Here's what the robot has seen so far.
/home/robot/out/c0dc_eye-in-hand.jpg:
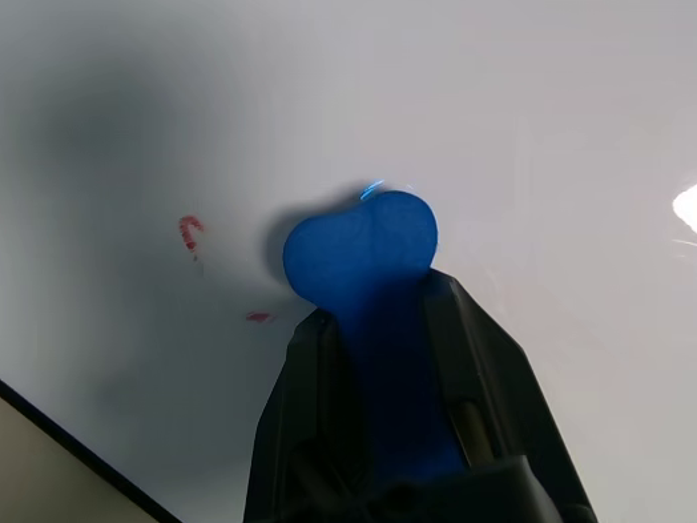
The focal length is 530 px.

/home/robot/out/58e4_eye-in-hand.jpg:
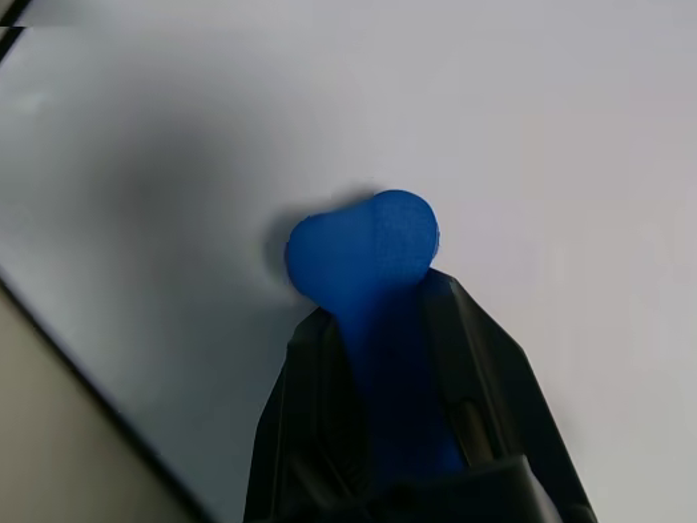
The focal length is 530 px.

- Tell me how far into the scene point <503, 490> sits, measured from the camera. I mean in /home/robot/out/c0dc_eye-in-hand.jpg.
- Roughly 6.2 cm
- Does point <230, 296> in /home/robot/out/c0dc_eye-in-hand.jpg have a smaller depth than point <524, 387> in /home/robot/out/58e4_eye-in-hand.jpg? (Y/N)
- N
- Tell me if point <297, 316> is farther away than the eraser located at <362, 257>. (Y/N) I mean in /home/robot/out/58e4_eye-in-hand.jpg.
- Y
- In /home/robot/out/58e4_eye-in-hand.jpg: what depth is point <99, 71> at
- Roughly 16.2 cm
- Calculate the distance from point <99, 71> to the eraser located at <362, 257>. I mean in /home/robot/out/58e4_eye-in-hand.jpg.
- Roughly 10.6 cm
